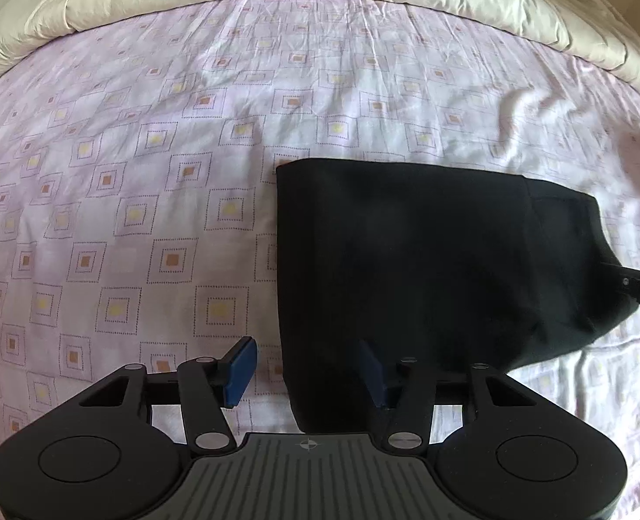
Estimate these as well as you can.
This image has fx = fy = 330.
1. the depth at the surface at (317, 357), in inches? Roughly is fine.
Roughly 8 in from the viewpoint.
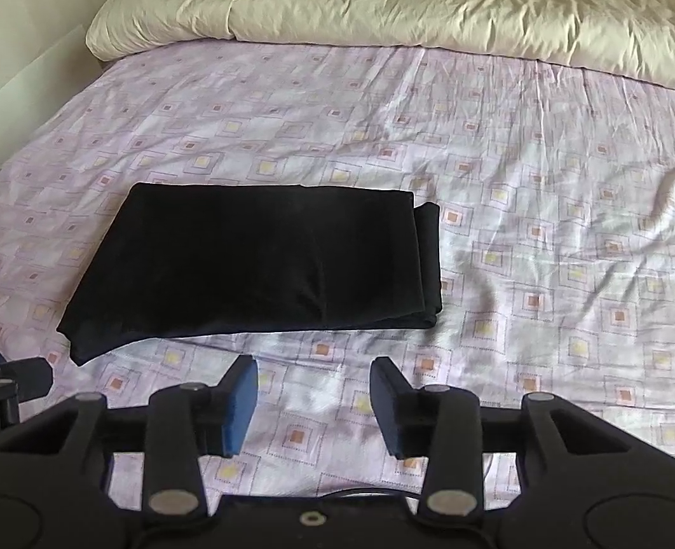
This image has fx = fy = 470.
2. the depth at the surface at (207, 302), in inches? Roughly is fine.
Roughly 16 in from the viewpoint.
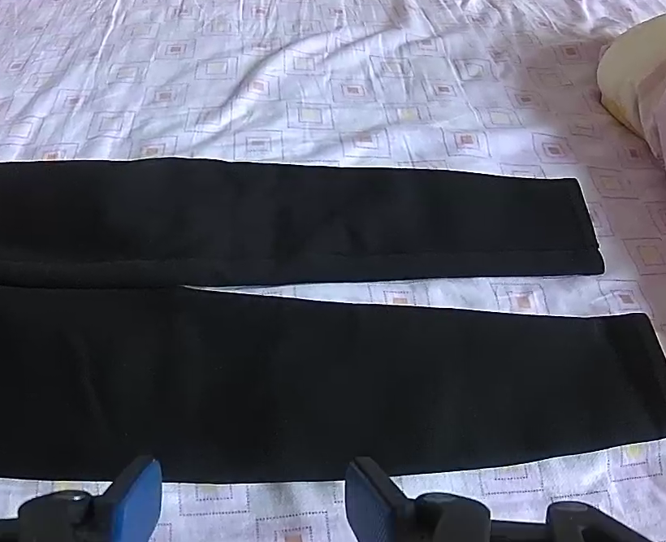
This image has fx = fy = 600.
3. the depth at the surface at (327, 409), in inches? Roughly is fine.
Roughly 14 in from the viewpoint.
